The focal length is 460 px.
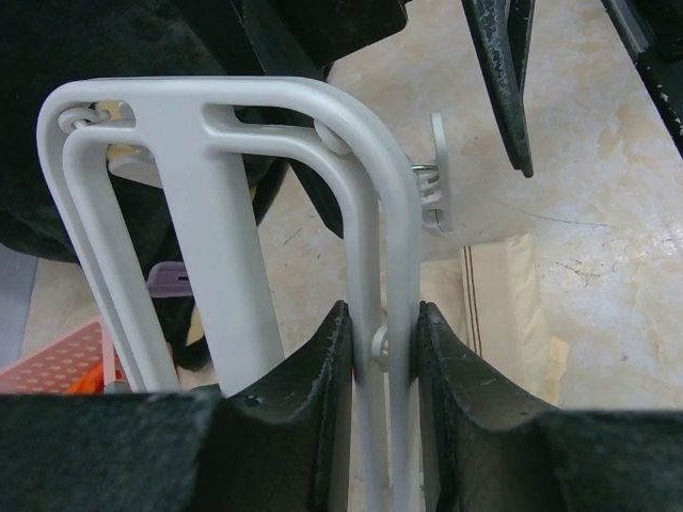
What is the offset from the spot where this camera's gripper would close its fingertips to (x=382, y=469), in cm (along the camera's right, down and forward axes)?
(-0.1, 5.2, 0.3)

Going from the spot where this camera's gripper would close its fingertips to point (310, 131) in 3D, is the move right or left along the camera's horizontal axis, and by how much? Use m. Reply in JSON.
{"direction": "left", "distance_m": 0.023}

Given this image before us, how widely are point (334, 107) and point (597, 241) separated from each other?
0.294m

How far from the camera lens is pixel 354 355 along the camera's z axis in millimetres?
131

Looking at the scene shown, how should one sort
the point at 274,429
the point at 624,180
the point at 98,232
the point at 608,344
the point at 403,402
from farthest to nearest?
the point at 624,180, the point at 608,344, the point at 98,232, the point at 403,402, the point at 274,429

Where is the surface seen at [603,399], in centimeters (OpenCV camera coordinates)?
(17.3, 9.5, 28.8)

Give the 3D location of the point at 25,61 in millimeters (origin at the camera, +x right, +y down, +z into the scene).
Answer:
(-236, -146, 368)

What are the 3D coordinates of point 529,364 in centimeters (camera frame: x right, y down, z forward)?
(12.8, 7.4, 30.1)

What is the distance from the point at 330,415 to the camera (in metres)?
0.089

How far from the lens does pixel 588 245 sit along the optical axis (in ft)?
1.070

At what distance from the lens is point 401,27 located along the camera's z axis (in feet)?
0.560

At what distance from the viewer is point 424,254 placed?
0.384 meters

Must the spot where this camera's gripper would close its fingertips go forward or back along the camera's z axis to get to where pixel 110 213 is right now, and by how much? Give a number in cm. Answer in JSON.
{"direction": "forward", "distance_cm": 2.4}

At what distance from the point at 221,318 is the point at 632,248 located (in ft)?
0.961

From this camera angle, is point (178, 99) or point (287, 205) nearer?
point (178, 99)

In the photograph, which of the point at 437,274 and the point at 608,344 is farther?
the point at 437,274

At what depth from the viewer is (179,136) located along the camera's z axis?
0.128m

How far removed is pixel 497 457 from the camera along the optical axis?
0.148ft

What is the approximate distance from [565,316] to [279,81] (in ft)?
0.935

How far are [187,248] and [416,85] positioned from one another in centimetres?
36.6

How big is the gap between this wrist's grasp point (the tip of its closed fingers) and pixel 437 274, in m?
0.233

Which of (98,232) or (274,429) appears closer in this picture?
(274,429)

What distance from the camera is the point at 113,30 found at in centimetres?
38.1

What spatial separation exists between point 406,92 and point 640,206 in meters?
0.242

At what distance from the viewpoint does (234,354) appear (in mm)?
165

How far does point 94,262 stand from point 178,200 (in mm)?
63

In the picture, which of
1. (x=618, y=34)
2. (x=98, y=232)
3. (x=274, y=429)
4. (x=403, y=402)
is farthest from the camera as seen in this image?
(x=618, y=34)
